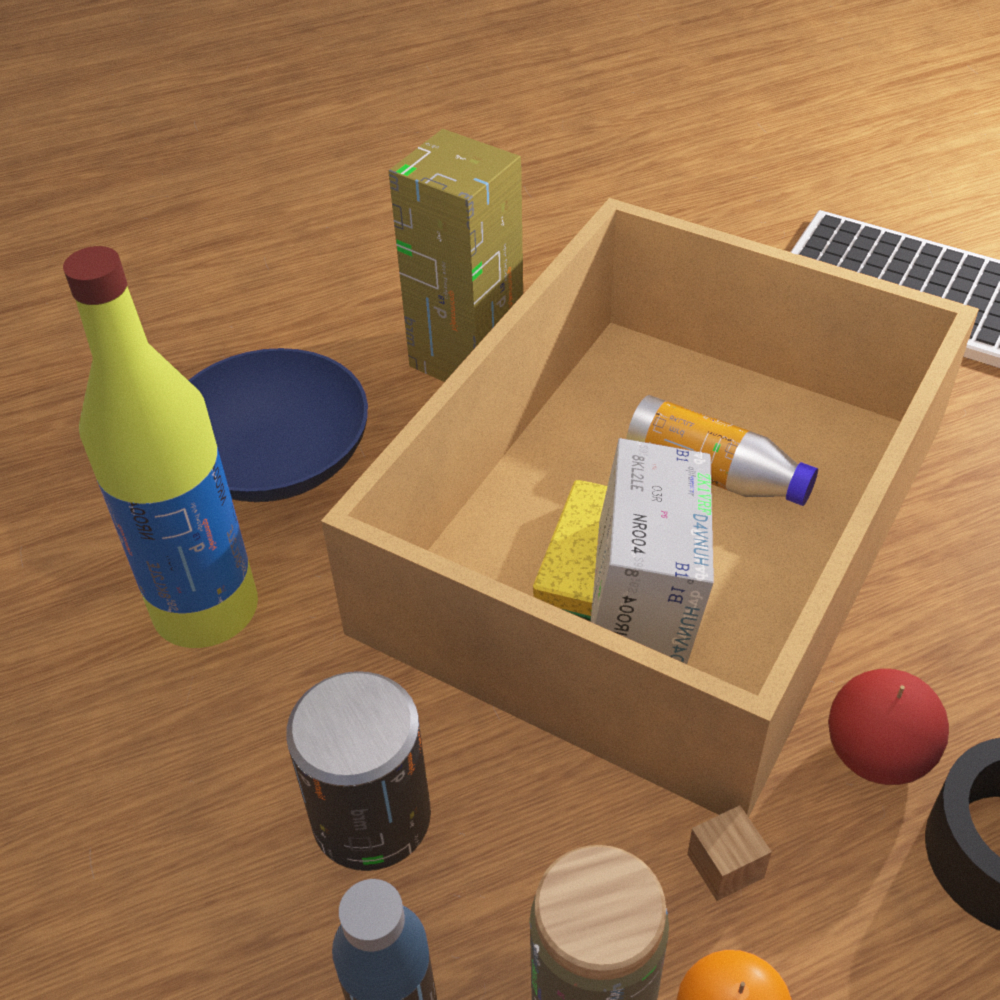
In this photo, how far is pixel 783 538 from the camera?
914 millimetres

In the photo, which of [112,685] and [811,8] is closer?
[112,685]

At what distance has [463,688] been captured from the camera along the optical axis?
83.2 centimetres

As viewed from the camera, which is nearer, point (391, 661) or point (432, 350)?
point (391, 661)

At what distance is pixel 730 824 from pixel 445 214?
473mm

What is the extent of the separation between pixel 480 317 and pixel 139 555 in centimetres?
33.1

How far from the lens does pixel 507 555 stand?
91.1 cm

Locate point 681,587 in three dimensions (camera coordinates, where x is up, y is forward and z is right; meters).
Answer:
(-0.053, 0.753, 0.110)

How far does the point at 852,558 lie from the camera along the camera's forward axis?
29.54 inches

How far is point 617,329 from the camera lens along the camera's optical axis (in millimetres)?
1079

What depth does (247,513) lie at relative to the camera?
950 millimetres

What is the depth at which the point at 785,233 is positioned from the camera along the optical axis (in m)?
1.172

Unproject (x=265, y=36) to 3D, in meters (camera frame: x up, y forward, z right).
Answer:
(0.544, 1.460, -0.275)

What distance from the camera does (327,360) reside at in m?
0.999

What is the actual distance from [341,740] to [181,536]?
18.5cm

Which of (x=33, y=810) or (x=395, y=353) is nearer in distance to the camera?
(x=33, y=810)

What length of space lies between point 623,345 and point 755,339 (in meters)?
0.115

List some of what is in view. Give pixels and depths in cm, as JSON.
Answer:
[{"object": "jar", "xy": [598, 928], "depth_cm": 57.6}, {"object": "cube", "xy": [728, 853], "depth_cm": 71.6}]
